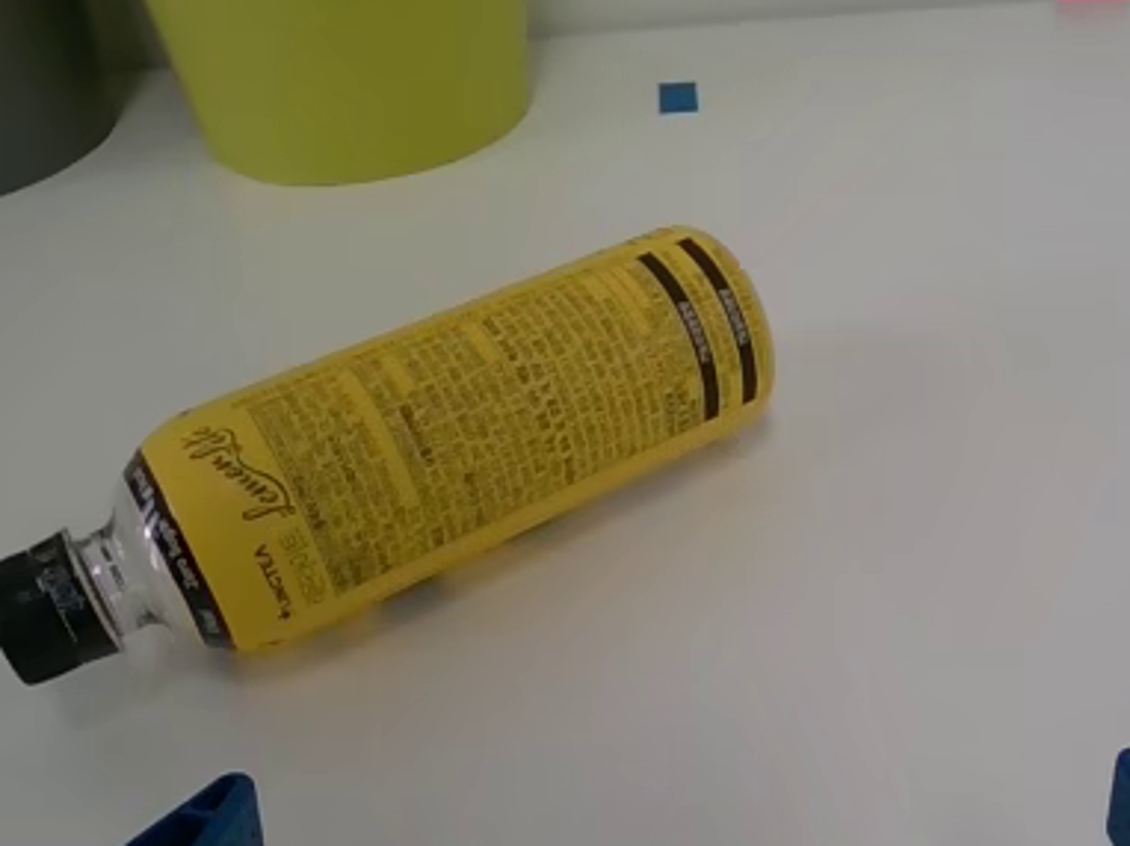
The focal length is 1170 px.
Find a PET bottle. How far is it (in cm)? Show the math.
Location: (427, 445)
Edge pixels: (328, 355), (424, 585)
Apparent span = sqrt((424 - 328)^2 + (585 - 355)^2) = 249 px
True span ≈ 6.3 cm
Depth = focal length * true span / apparent span = 1170 * 6.3 / 249 = 29.6 cm
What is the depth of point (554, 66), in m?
0.617
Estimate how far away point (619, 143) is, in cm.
53.5
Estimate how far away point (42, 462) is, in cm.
36.7
